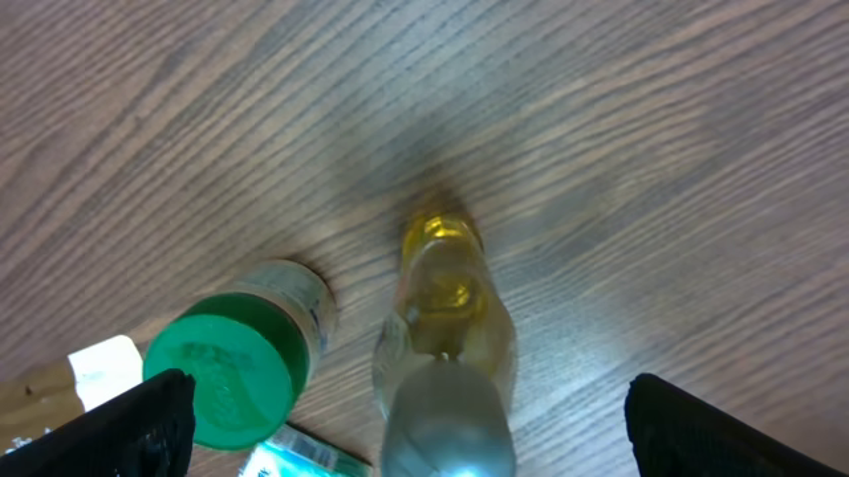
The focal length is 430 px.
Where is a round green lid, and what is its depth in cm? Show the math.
Pixel: (234, 343)
Opposite edges: (188, 311), (279, 427)
Size in pixels = sqrt((279 - 188)**2 + (427 - 311)**2) = 147 px
True size ~ 6.3 cm
Distance from the camera = focal length * true size / size in pixels = 430 * 6.3 / 147 = 18.4 cm
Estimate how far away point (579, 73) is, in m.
0.227
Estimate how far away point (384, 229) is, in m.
0.250
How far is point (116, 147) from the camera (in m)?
0.245
